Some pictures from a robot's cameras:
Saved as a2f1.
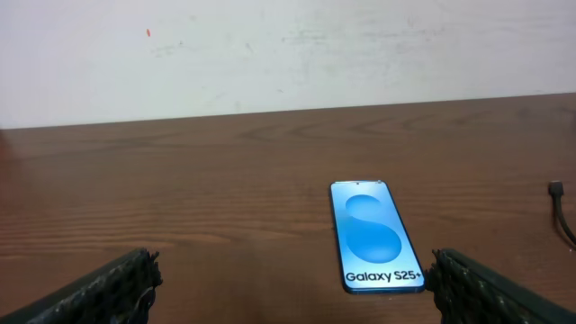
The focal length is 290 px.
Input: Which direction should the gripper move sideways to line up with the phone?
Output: right
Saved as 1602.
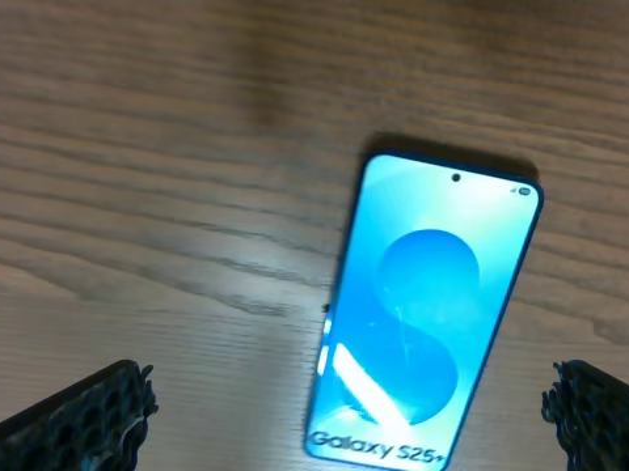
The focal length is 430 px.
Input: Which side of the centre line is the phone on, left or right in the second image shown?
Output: right
